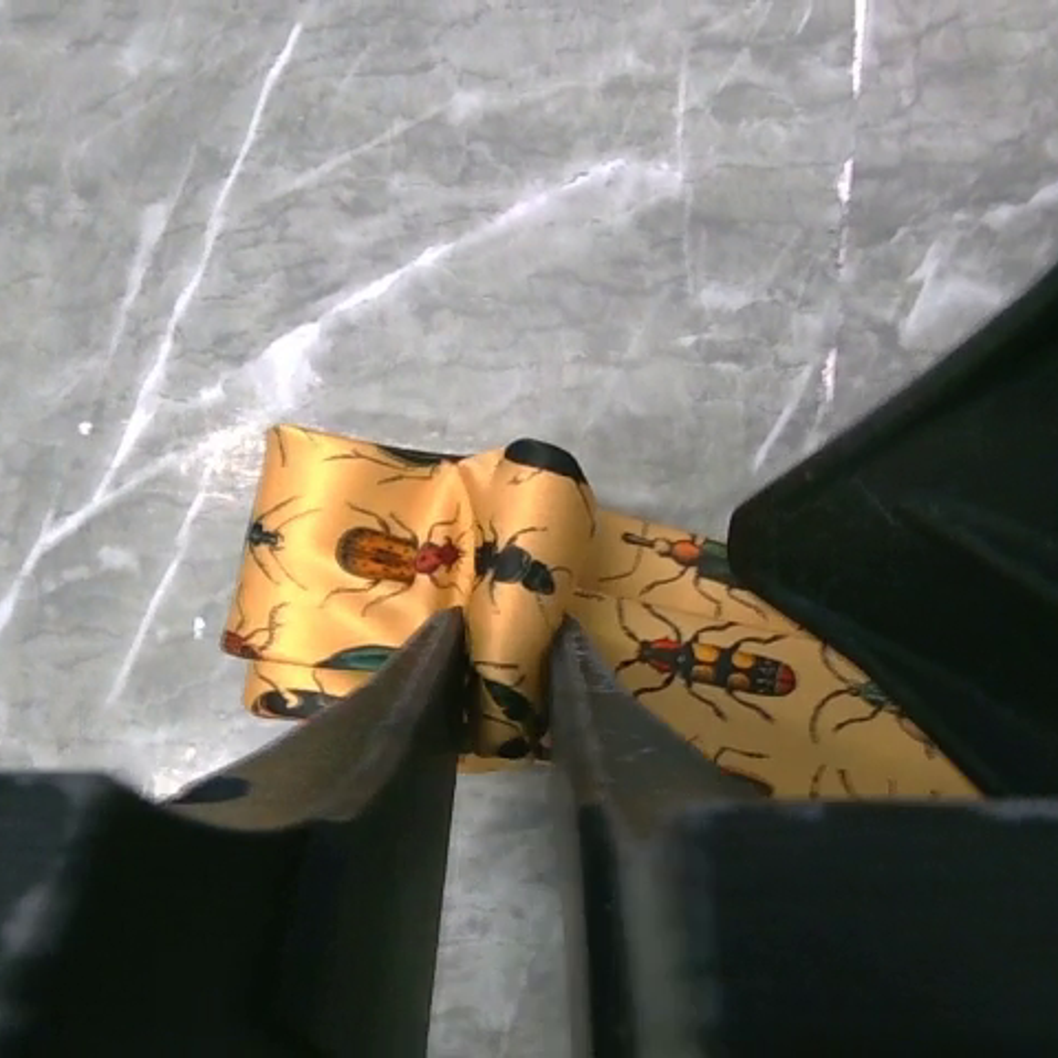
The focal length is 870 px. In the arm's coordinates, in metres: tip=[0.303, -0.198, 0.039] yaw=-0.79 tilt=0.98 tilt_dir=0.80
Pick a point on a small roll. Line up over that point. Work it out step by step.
Small roll: pixel (378, 549)
Spot straight below the gripper: (507, 637)
Gap right in the image ≈ -0.022 m
Gap up in the image ≈ 0.015 m
Image right, in the arm's axes = (cos(yaw), sin(yaw)) = (cos(-0.79), sin(-0.79)) = (0.704, -0.710)
Image up, in the arm's axes = (-sin(yaw), cos(yaw)) = (0.710, 0.704)
Move = gap right × image right + gap up × image up = -0.022 × (0.704, -0.710) + 0.015 × (0.710, 0.704) = (-0.005, 0.026) m
New position = tip + move = (0.303, -0.198) + (-0.005, 0.026) = (0.298, -0.172) m
Distance to move = √((-0.005)² + 0.026²) = 0.026 m
Lined up before the move (within 0.02 m)? 0.026 ≥ 0.02, so no
